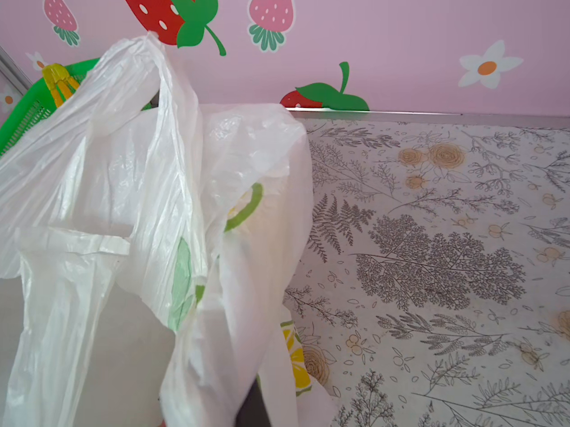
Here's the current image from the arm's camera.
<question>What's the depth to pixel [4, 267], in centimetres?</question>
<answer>13</answer>
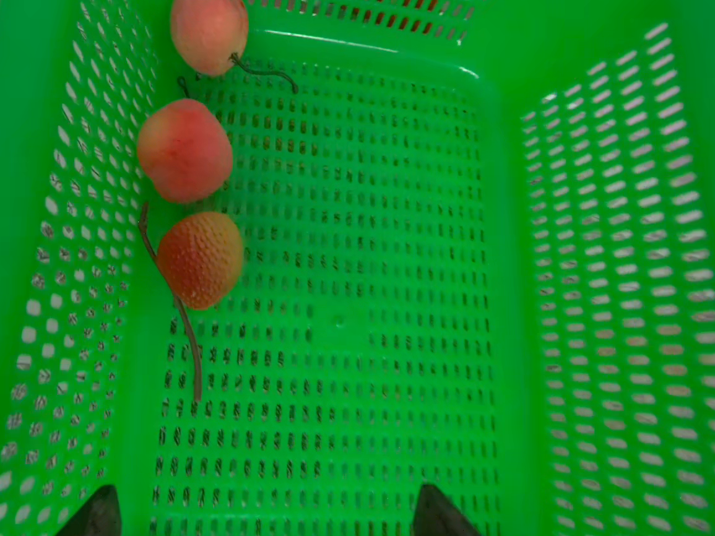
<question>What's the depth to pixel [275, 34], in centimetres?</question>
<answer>23</answer>
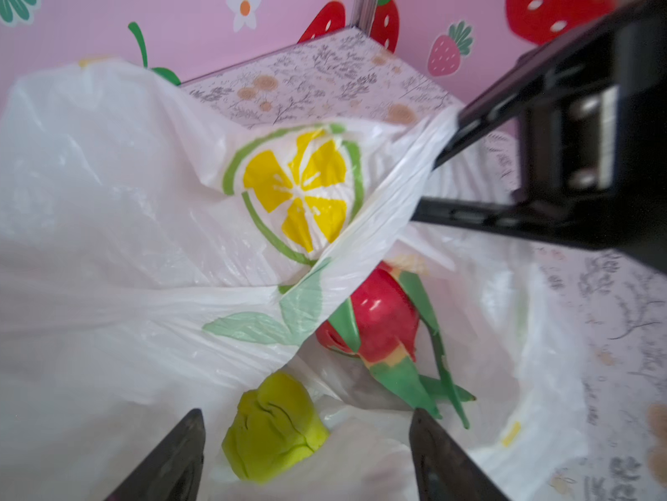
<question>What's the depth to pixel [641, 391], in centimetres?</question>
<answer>30</answer>
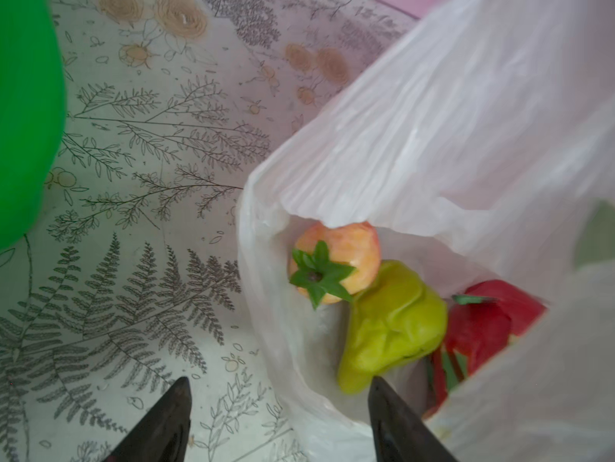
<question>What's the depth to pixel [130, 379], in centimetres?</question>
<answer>13</answer>
